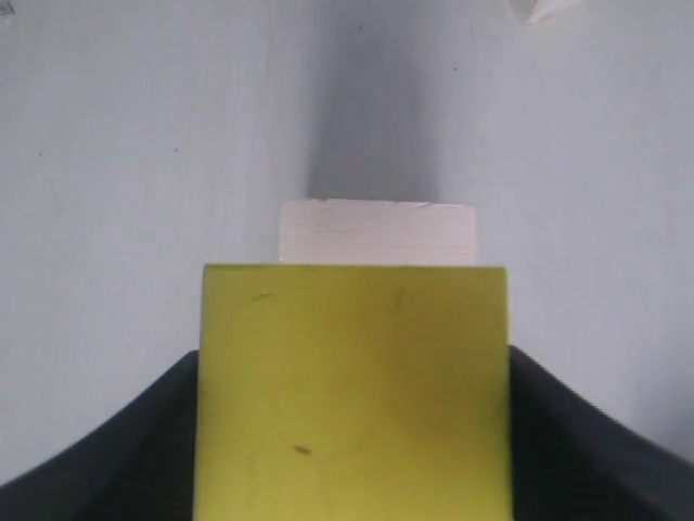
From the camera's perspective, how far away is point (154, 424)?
0.277ft

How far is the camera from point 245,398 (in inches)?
3.87

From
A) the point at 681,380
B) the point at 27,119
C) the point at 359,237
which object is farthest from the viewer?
the point at 27,119

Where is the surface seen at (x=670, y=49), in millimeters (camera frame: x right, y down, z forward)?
(193, -113, 320)

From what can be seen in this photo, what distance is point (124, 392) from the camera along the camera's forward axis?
28.6cm

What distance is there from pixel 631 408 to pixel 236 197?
0.241 meters

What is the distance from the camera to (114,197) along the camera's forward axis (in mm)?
307

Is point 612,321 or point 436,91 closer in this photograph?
point 612,321

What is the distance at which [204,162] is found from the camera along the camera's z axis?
0.310 meters

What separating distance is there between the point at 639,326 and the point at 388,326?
244mm

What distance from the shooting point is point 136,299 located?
29.6 cm

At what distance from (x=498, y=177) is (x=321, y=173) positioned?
0.101m

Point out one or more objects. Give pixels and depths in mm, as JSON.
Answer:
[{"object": "yellow cube", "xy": [352, 391], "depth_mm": 98}, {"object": "big cube", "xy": [376, 232], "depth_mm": 220}]

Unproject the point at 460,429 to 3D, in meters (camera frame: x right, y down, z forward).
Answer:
(0.021, 0.035, 0.098)

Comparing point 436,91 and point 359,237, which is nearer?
point 359,237

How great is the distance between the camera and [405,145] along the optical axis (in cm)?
31.0

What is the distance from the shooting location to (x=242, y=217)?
30.3cm

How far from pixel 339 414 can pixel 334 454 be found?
12 mm
